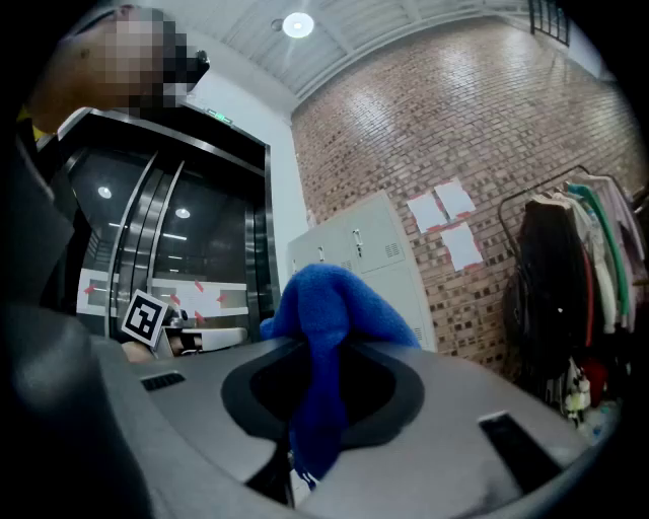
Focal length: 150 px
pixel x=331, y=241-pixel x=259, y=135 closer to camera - pixel x=331, y=241
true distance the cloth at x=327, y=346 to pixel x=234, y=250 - 1334 mm
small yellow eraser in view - no
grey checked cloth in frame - no
